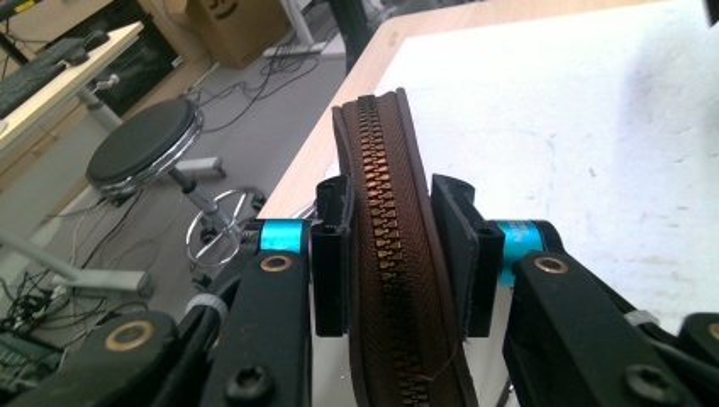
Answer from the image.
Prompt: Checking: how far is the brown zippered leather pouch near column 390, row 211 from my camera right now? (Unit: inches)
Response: 4.2 inches.

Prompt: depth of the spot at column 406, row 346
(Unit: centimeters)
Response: 8.9 centimeters.

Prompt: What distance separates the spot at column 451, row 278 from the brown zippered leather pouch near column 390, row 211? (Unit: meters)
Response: 0.026 meters.

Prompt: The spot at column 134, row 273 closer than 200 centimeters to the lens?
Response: Yes.

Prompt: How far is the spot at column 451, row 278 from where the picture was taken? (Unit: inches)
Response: 3.7 inches.

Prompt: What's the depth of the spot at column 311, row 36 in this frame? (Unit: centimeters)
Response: 204.4 centimeters.

